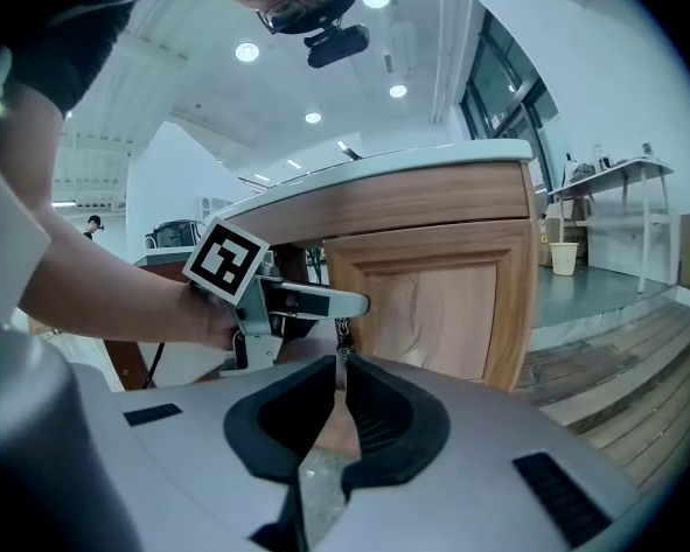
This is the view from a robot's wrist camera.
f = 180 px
Along the camera's viewing axis, the spot at (x=292, y=156) is 614.6 cm out.
Along the camera's viewing axis, the spot at (x=327, y=214) is 23.6 cm out.
Along the camera's viewing axis, the spot at (x=234, y=198) is 384.8 cm out.
Along the camera's viewing axis, the spot at (x=450, y=223) is 19.0 cm out.
Along the camera's viewing axis, the spot at (x=188, y=315) is 15.0 cm out.
Along the camera's viewing axis, the spot at (x=368, y=139) is 545.1 cm out.
